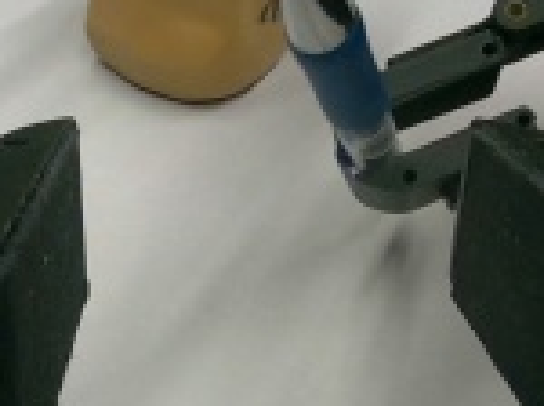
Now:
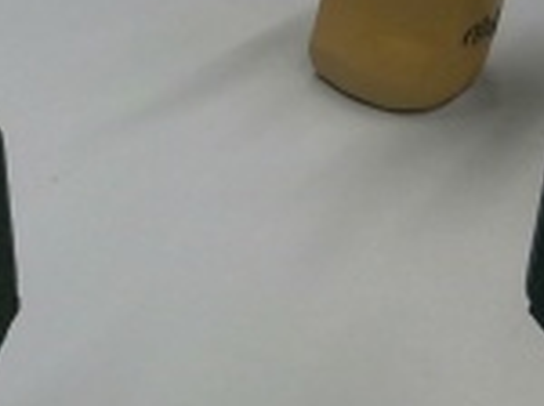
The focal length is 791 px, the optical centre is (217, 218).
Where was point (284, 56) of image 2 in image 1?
[61, 39]
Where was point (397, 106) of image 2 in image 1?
[192, 96]
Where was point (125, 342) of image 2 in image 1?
out of view
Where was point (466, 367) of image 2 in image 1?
out of view
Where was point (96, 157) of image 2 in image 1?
out of view
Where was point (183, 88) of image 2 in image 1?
out of view
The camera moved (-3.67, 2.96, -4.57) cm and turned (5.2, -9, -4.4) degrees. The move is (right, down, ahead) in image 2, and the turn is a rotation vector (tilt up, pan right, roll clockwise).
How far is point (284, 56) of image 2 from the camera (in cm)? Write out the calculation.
Match in image 1: (61, 39)
Lens distortion: small
Corrected for the turn = (61, 39) rotated by (-5.2, 9, 4.4) degrees = (200, 109)
Disparity in x = 200 - 284 = -84 px
Pixels from centre = 200 - 217 = -17 px
Depth = (focal length × move right - pixels from centre × move ahead) / disparity = (791 × (-3.67) - (-17) × (-4.57)) / (-84) = (-2902.97 - 77.69) / (-84) = -2980.66 / (-84) = 35.5 cm
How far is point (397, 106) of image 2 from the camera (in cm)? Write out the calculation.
Match in image 1: (192, 96)
Lens distortion: small
Corrected for the turn = (192, 96) rotated by (-5.2, 9, 4.4) degrees = (323, 171)
Disparity in x = 323 - 397 = -74 px
Pixels from centre = 323 - 217 = 106 px
Depth = (focal length × move right - pixels from centre × move ahead) / disparity = (791 × (-3.67) - 106 × (-4.57)) / (-74) = (-2902.97 - (-484.42)) / (-74) = -2418.55 / (-74) = 32.7 cm
